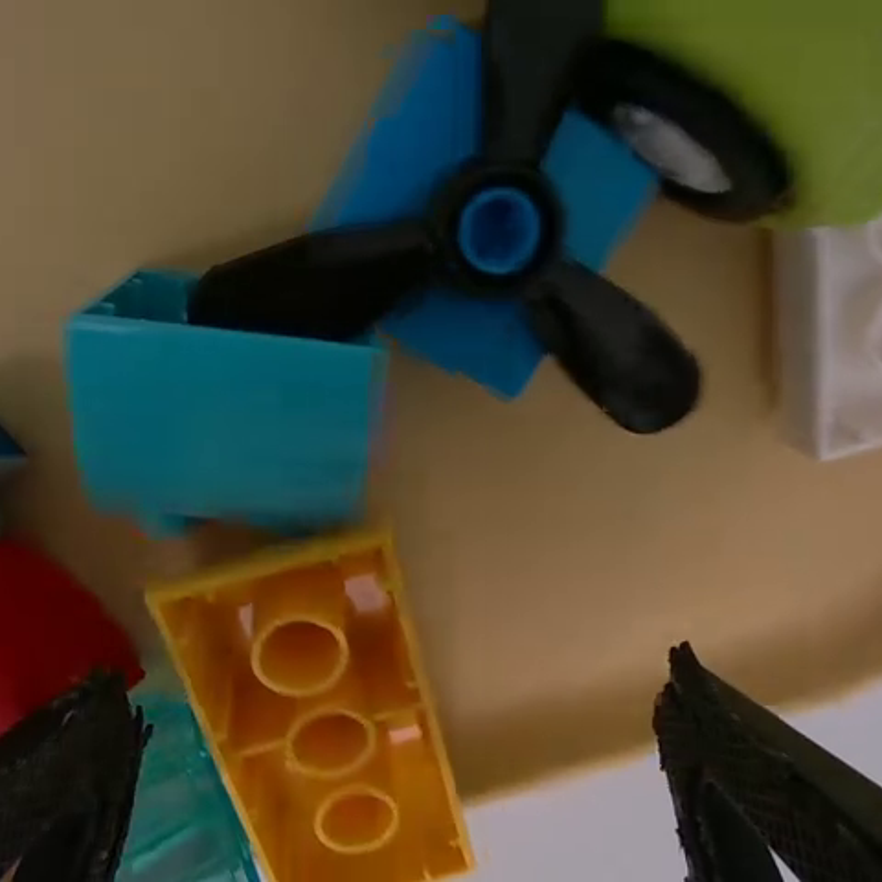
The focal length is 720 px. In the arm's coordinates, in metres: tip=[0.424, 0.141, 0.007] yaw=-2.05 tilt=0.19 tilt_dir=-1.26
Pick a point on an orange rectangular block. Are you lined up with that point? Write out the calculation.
Orange rectangular block: at (331, 741)
Where the gripper would land: (376, 659)
Offset right in the picture ≈ -0.007 m
Offset up in the picture ≈ -0.013 m
Picture right, in the arm's axes = (cos(yaw), sin(yaw)) = (cos(-2.05), sin(-2.05)) = (-0.461, -0.887)
Picture up, in the arm's axes = (-sin(yaw), cos(yaw)) = (0.887, -0.461)
Move = offset right × picture right + offset up × picture up = -0.007 × (-0.461, -0.887) + (-0.013) × (0.887, -0.461) = (-0.008, 0.012) m
Goal = tip + move = (0.424, 0.141) + (-0.008, 0.012) = (0.416, 0.153) m
Distance to move = √((-0.008)² + 0.012²) = 0.014 m
Lined up (within 0.02 m)? 0.014 < 0.02, so yes
